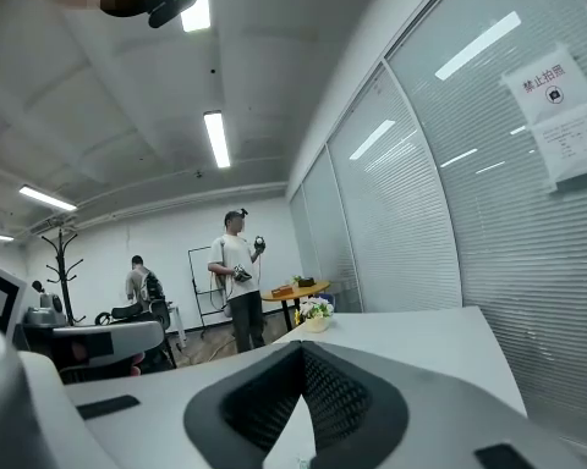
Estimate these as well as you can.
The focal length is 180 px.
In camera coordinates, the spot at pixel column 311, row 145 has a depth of 2.30 m.
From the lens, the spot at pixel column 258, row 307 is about 2.11 m away.
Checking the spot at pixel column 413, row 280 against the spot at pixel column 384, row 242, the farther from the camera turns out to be the spot at pixel column 384, row 242.
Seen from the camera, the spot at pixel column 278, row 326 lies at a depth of 3.18 m.
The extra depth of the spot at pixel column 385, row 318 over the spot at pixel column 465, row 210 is 0.24 m.
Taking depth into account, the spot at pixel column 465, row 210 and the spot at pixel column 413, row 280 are 0.56 m apart.
